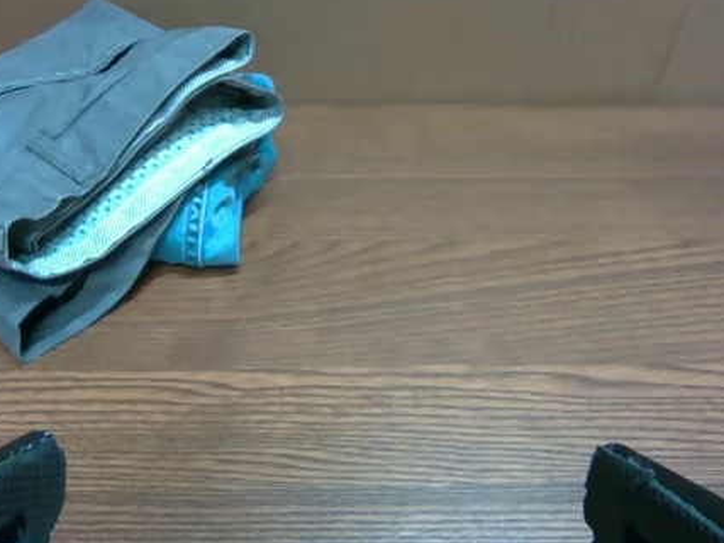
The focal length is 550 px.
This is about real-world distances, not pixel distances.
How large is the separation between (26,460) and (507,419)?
251 millimetres

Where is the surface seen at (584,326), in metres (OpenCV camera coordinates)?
(0.137, 0.034, 0.350)

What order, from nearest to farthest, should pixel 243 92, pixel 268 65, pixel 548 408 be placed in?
pixel 548 408 < pixel 243 92 < pixel 268 65

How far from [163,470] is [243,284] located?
0.138 meters

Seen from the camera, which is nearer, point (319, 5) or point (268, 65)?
point (319, 5)

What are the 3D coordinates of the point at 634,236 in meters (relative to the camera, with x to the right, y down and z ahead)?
(0.207, -0.026, 0.430)

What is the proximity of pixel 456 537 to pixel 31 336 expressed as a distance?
0.254m

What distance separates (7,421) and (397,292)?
234 mm

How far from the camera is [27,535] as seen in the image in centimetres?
8.2

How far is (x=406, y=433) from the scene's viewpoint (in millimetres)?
282

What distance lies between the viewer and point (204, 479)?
254 millimetres

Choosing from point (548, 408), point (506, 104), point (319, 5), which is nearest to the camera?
point (548, 408)

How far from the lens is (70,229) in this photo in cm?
31.2

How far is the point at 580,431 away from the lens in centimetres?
28.9

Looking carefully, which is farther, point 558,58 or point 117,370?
point 558,58

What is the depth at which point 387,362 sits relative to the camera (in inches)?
12.50

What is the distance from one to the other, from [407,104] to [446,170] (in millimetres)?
145

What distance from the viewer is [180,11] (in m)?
0.526

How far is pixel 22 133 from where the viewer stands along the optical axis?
0.321 meters

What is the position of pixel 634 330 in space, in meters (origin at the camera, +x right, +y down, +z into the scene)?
(0.168, 0.036, 0.350)

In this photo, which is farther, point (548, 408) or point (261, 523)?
point (548, 408)

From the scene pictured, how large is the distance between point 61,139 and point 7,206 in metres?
0.059

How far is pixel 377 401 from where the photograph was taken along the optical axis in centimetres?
29.6
